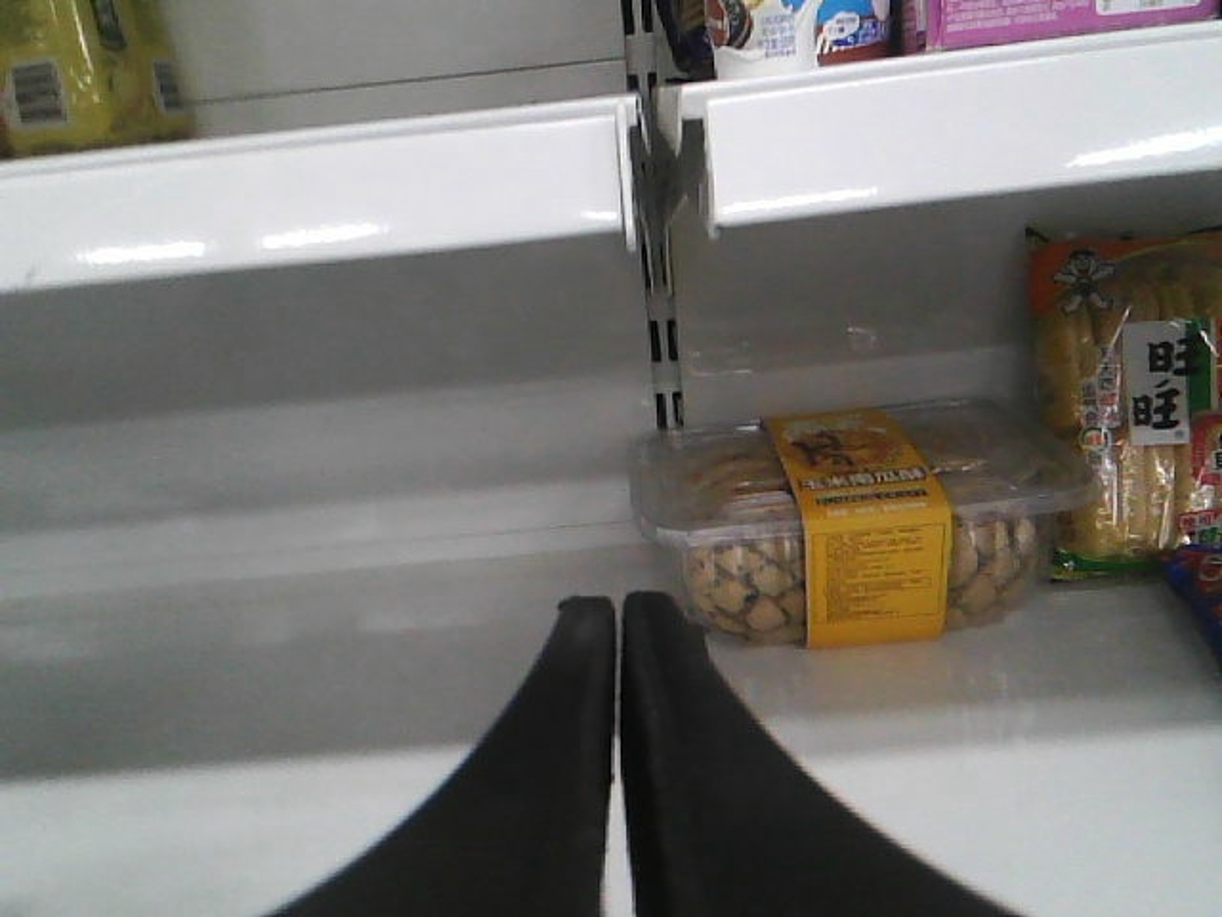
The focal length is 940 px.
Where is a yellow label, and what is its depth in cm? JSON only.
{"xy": [850, 526], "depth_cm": 47.1}
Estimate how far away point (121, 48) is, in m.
0.482
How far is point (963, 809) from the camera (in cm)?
39.9
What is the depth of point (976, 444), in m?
0.535
